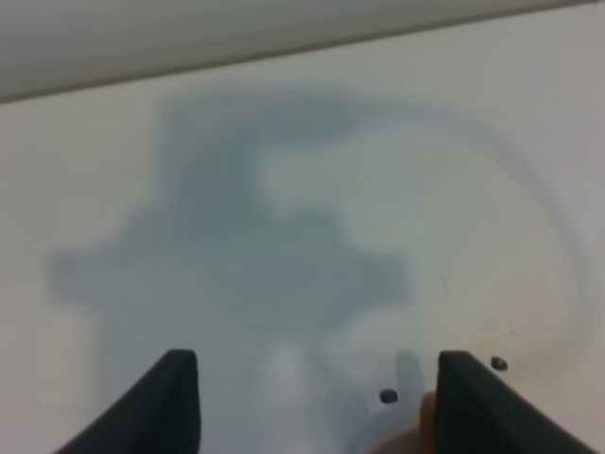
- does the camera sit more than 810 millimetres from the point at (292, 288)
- no
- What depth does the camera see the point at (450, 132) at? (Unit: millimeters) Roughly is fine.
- approximately 370 millimetres
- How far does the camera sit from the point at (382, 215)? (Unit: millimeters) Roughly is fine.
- approximately 347 millimetres
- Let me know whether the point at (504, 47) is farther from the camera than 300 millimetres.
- yes
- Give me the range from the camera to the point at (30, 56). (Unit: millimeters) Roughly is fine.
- approximately 401 millimetres
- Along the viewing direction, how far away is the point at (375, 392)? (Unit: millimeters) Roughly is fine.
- approximately 307 millimetres
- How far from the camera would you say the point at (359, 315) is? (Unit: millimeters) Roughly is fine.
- approximately 323 millimetres
